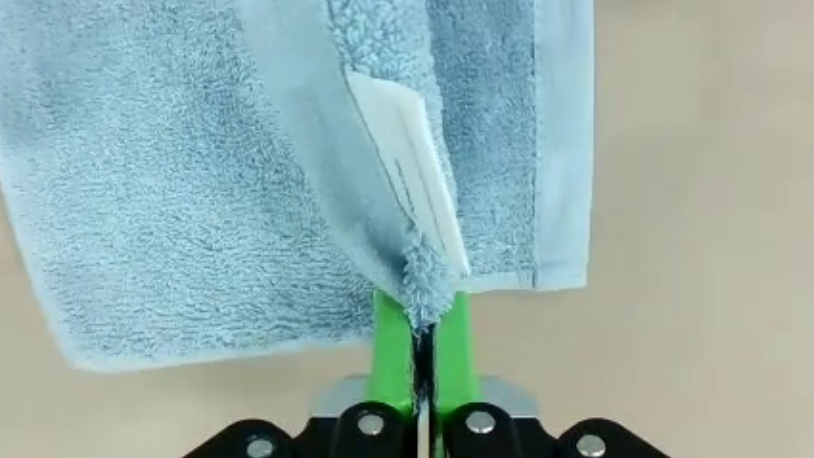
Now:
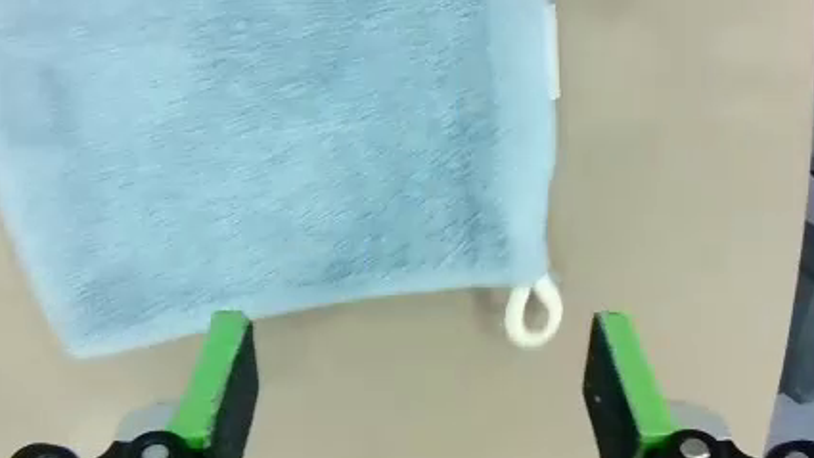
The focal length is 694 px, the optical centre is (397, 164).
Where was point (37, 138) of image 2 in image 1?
[37, 139]
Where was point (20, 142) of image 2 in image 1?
[19, 143]
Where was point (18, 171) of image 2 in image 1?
[17, 173]
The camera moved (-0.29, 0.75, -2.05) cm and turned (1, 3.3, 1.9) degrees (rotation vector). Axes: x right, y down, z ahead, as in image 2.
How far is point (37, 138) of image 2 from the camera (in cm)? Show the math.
In image 1: (37, 139)
Lens distortion: too large to triangulate
Depth by eye ≈ 20.1 cm
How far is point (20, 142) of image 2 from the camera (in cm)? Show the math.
In image 1: (19, 143)
Lens distortion: too large to triangulate
Depth by eye ≈ 20.0 cm
